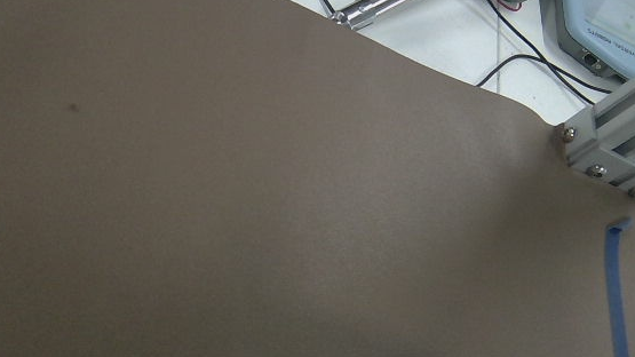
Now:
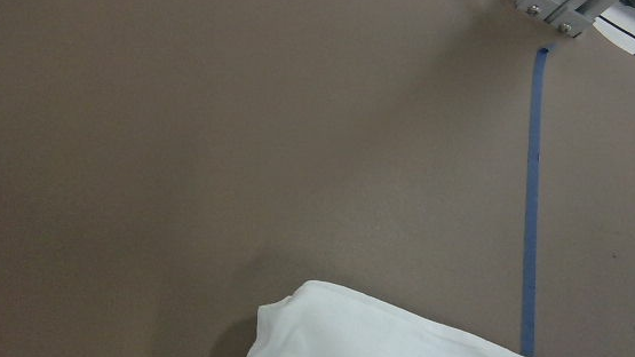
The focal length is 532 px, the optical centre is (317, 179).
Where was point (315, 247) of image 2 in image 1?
out of view
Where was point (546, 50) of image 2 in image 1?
[618, 230]
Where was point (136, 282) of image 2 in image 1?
out of view
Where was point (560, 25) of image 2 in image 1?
[631, 189]
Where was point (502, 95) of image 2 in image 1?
[571, 316]
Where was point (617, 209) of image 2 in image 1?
out of view
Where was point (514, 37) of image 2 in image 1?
[572, 211]
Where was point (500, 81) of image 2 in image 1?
[564, 291]
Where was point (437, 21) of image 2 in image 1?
[466, 201]
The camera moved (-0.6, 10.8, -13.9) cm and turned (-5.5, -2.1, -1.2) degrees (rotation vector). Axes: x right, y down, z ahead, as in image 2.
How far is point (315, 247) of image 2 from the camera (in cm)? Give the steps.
Match in image 1: out of view, so can't triangulate
Depth ≈ 29.6 cm
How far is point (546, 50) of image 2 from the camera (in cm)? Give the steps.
Match in image 1: (618, 230)
Lens distortion: small
Corrected for the turn = (618, 230) rotated by (5.5, 2.1, 1.2) degrees = (642, 186)
Disparity in y = 186 - 50 = 136 px
Pixels from centre = 186 - 179 = 7 px
Depth = (focal length × move down - pixels from centre × move ahead) / disparity = (532 × 10.8 - 7 × (-13.9)) / 136 = (5745.6 - (-97.3)) / 136 = 5842.9 / 136 = 43.0 cm
